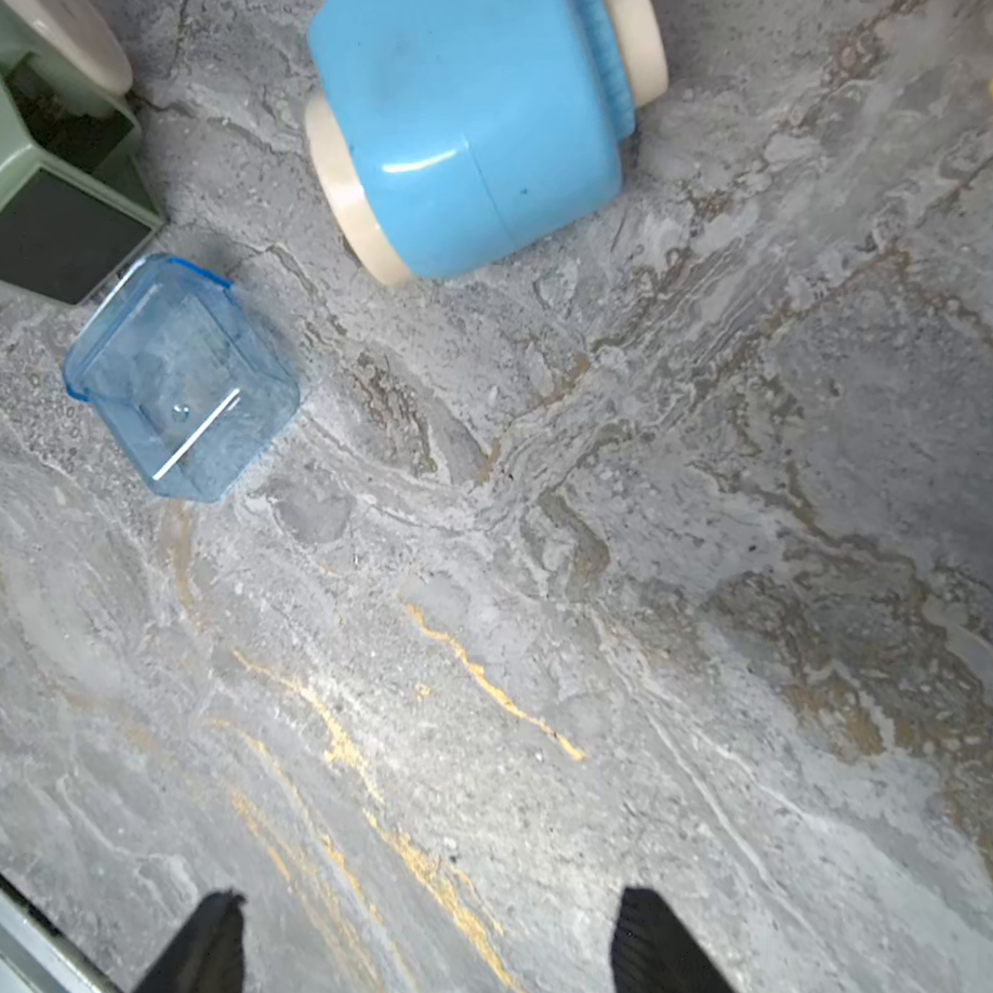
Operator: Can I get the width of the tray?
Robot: Roughly 2.9 in.
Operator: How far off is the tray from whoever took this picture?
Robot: Roughly 9.6 in.
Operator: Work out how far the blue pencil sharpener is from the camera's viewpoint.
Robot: Roughly 6.1 in.
